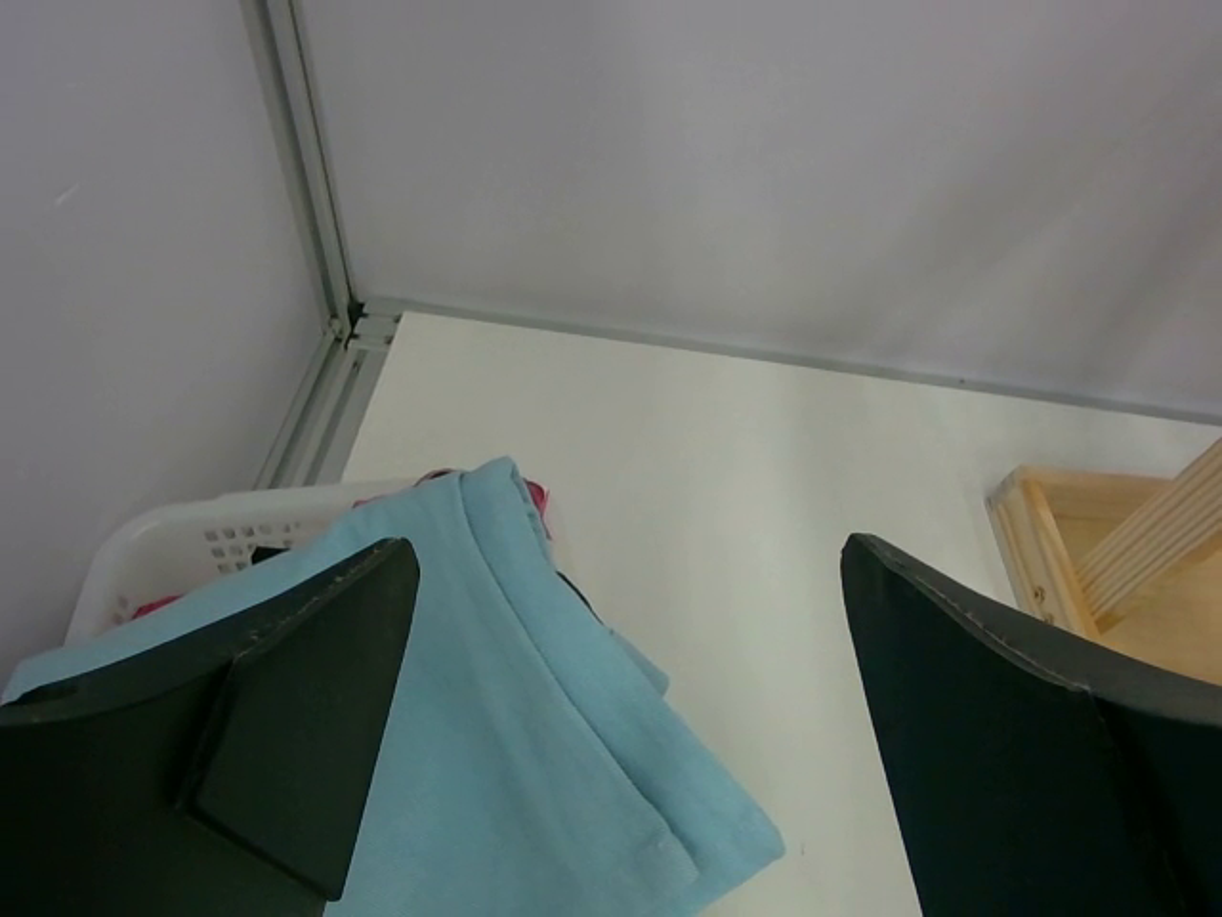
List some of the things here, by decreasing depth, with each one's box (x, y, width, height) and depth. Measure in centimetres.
- wooden box: [989, 447, 233, 237], 49.1 cm
- white plastic basket: [65, 480, 349, 164], 43.9 cm
- blue cloth: [4, 458, 779, 459], 30.3 cm

